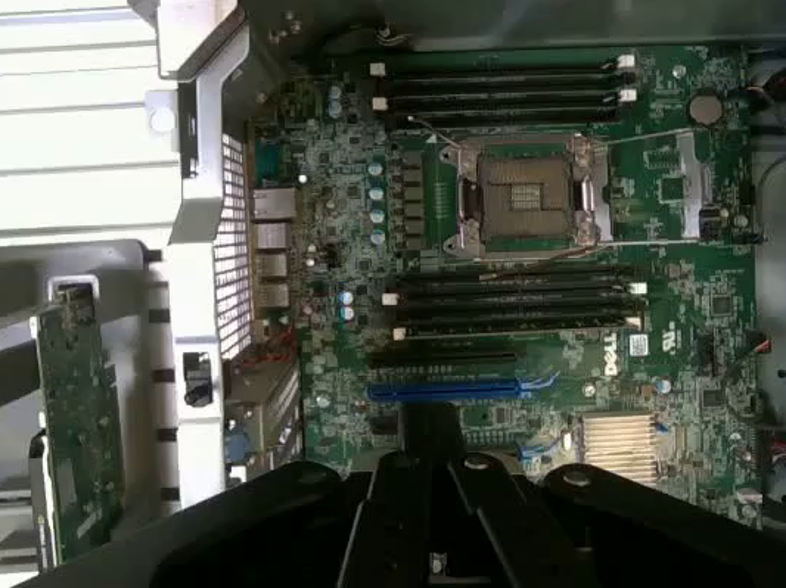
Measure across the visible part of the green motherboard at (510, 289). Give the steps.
Real size: about 28.6 cm
Endpoints: (290, 295), (754, 284)
Size in pixels = sqrt((754 - 290)^2 + (295 - 284)^2) = 464 px
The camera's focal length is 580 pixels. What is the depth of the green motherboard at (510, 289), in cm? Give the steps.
Distance = focal length * real size / size in pixels = 580 * 28.6 / 464 = 35.8 cm
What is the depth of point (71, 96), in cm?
37.4
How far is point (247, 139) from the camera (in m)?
0.325
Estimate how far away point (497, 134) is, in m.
0.354
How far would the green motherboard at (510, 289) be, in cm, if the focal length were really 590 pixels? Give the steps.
Distance = focal length * real size / size in pixels = 590 * 28.6 / 464 = 36.4 cm
